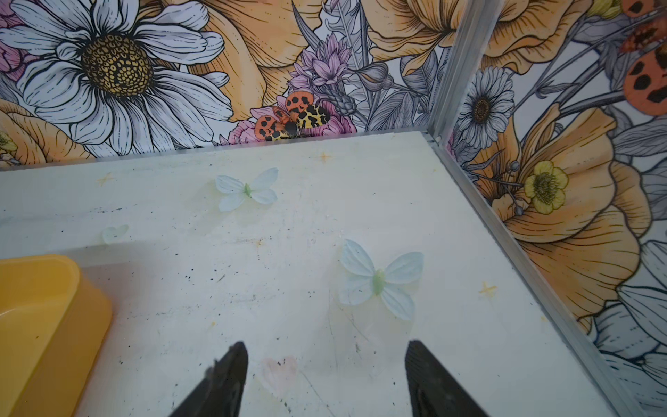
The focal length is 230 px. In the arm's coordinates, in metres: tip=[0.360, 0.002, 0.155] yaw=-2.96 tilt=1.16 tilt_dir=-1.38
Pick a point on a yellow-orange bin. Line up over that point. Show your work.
Yellow-orange bin: at (54, 353)
Where the gripper would land: (330, 393)
Error right in the picture: about -0.216 m
Error up in the picture: about 0.021 m
Picture right, in the arm's axes = (cos(yaw), sin(yaw)) = (cos(-2.96), sin(-2.96)) = (-0.984, -0.181)
Picture up, in the arm's axes = (-sin(yaw), cos(yaw)) = (0.181, -0.984)
Move = error right * picture right + error up * picture up = -0.216 * (-0.984, -0.181) + 0.021 * (0.181, -0.984) = (0.216, 0.018) m
Target = tip + move = (0.360, 0.002) + (0.216, 0.018) = (0.576, 0.020) m
Distance to move = sqrt(0.216^2 + 0.018^2) = 0.217 m
Lined up already (within 0.02 m)? 0.217 >= 0.02, so no
